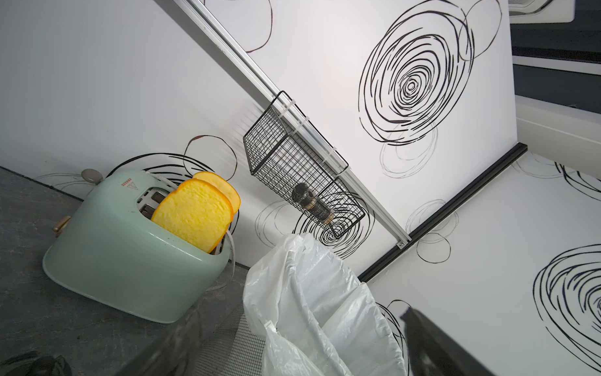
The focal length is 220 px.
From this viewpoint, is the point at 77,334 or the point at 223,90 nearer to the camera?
the point at 77,334

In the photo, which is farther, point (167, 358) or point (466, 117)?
point (466, 117)

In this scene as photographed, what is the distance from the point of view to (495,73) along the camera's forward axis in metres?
0.62

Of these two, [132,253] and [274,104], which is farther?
[274,104]

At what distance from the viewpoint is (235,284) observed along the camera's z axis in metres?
0.60

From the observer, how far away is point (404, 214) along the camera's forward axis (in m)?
0.84

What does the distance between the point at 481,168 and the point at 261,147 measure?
83.7 centimetres

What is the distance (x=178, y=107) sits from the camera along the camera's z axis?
1.474 ft

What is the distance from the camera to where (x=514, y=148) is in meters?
0.81

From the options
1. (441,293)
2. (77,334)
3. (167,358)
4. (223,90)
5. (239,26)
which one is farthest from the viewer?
(441,293)

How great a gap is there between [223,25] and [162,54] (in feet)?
0.40

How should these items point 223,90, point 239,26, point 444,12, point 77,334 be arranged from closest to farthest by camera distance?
1. point 77,334
2. point 239,26
3. point 223,90
4. point 444,12

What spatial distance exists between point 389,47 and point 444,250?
0.70 m

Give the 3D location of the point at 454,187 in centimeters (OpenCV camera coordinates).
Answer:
(59.1, -0.1, 84.0)

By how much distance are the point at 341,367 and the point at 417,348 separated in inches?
7.42

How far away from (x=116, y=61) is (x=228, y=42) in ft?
0.65

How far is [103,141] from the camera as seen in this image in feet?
1.44

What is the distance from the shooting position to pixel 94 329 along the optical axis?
32.3 cm

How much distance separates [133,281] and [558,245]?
1.06 m

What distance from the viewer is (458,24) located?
0.52m

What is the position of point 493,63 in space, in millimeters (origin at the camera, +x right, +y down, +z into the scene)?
(527, -319, 603)

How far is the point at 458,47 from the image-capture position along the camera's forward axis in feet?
1.81

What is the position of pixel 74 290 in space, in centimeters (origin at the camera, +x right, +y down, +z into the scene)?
(-33.6, 14.2, 32.1)
